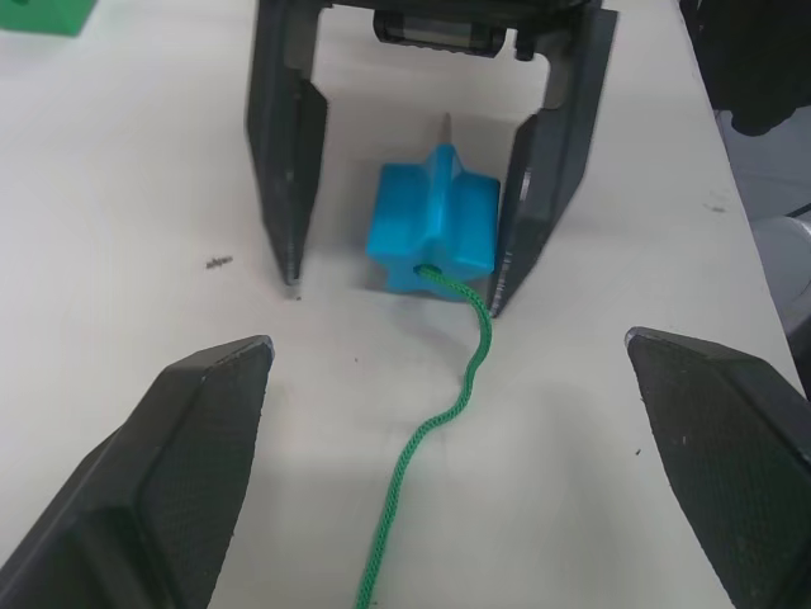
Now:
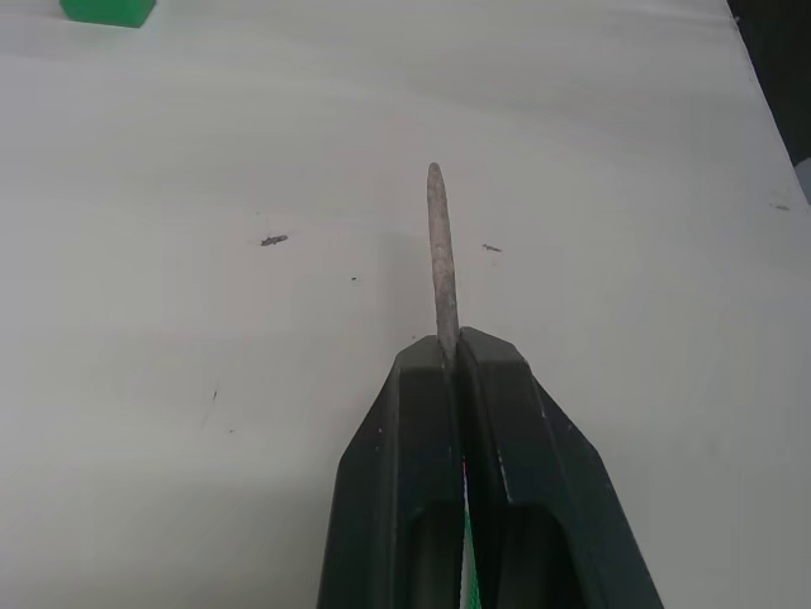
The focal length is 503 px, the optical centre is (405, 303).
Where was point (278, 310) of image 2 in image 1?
[222, 334]
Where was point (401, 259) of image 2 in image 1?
[343, 277]
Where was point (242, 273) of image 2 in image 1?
[186, 297]
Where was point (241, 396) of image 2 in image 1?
hidden
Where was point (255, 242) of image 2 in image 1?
[199, 265]
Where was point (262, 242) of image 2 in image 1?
[207, 265]
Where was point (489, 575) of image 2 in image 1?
on the gripper
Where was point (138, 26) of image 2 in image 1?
[75, 34]
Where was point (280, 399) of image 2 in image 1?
hidden
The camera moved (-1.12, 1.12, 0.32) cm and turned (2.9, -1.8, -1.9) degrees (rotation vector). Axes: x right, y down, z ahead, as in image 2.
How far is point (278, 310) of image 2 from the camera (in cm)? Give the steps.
In image 1: (222, 334)
Lens distortion: small
With the camera's turn undone = (222, 334) rotated by (-2.9, 1.8, 1.9) degrees = (238, 353)
Shift in y = 353 - 310 = 43 px
Pixels from centre = 353 - 303 = 50 px
Depth = (focal length * move down - pixels from centre * move ahead) / shift = (503 * 1.12 - 50 * 0.32) / 43 = (563.36 - 16) / 43 = 547.36 / 43 = 12.7 cm
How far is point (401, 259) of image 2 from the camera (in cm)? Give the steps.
In image 1: (343, 277)
Lens distortion: small
With the camera's turn undone = (343, 277) rotated by (-2.9, 1.8, 1.9) degrees = (360, 301)
Shift in y = 301 - 259 = 42 px
Pixels from centre = 301 - 303 = -2 px
Depth = (focal length * move down - pixels from centre * move ahead) / shift = (503 * 1.12 - (-2) * 0.32) / 42 = (563.36 - (-0.64)) / 42 = 564 / 42 = 13.4 cm
